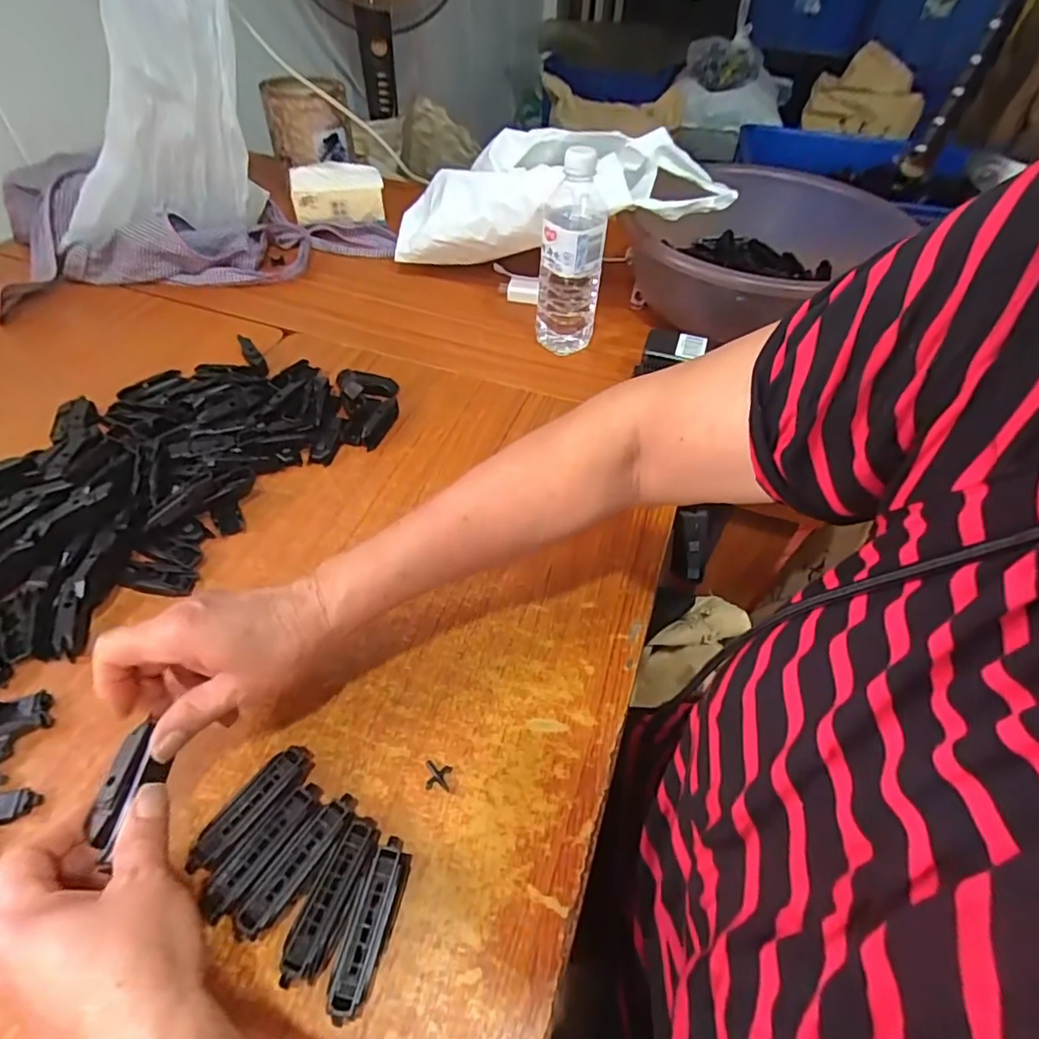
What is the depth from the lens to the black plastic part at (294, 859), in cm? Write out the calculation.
Opposite edges: (346, 795), (241, 938)
Actual size across the view ≈ 10.4 cm
Apparent size = √((346 − 241)² + (938 − 795)²) = 177 px
Focal length ≈ 570 px
Distance = focal length × actual size / apparent size = 570 × 10.4 / 177 = 33.5 cm
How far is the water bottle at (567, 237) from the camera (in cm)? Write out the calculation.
Opposite edges: (579, 144), (566, 355)
Actual size across the view ≈ 23.7 cm
Apparent size = √((579 − 566)² + (355 − 144)²) = 211 px
Distance = focal length × actual size / apparent size = 570 × 23.7 / 211 = 64.0 cm
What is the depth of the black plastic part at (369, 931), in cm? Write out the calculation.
Opposite edges: (399, 840), (335, 1024)
Actual size across the view ≈ 10.8 cm
Apparent size = √((399 − 335)² + (1024 − 840)²) = 195 px
Distance = focal length × actual size / apparent size = 570 × 10.8 / 195 = 31.6 cm
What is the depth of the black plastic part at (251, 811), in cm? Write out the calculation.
Opposite edges: (186, 869), (308, 750)
Actual size across the view ≈ 10.5 cm
Apparent size = √((308 − 186)² + (869 − 750)²) = 170 px
Distance = focal length × actual size / apparent size = 570 × 10.5 / 170 = 35.2 cm
